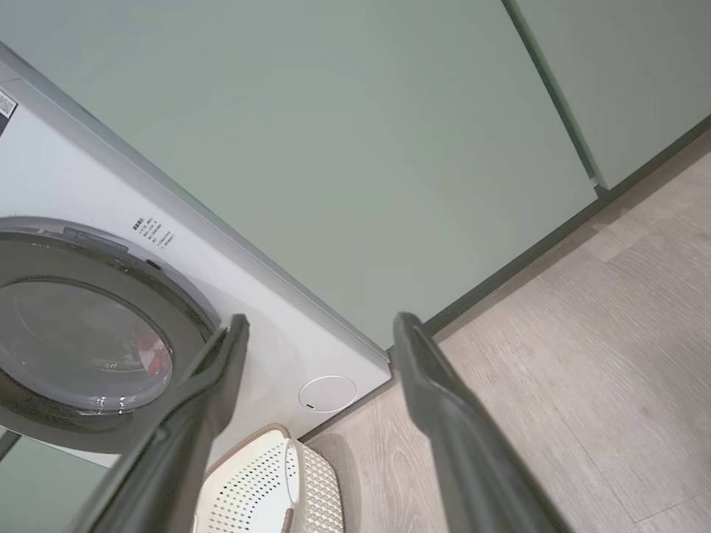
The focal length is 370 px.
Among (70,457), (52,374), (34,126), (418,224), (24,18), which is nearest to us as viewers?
(24,18)

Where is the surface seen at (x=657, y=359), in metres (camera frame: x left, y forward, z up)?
(-0.388, 0.483, -0.120)

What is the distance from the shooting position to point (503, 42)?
46.2 centimetres

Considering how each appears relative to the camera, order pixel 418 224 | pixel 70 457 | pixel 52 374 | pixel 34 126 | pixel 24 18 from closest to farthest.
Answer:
1. pixel 24 18
2. pixel 34 126
3. pixel 418 224
4. pixel 52 374
5. pixel 70 457

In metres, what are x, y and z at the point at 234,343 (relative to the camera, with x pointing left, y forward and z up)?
(0.032, 0.092, -0.020)

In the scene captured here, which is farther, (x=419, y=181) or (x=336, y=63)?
(x=419, y=181)

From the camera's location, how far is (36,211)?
430mm

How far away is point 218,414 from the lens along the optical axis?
7.9cm

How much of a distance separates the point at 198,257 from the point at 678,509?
2.093 feet

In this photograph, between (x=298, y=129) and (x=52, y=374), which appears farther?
(x=52, y=374)

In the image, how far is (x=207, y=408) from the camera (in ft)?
0.239

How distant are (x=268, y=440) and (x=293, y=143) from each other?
1.788ft

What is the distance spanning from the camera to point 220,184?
474mm

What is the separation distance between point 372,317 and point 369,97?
0.343m

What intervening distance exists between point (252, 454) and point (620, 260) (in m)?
0.742

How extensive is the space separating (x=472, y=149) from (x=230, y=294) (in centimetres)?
40.3

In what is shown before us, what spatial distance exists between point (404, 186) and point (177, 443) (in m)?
0.496

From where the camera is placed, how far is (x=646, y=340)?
19.89 inches

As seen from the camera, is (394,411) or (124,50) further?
(394,411)

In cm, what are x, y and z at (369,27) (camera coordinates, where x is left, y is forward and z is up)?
(-1.5, 42.5, 26.6)

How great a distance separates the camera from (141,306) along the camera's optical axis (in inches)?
19.70

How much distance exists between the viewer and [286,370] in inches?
25.48

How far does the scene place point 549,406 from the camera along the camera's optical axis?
1.724 ft
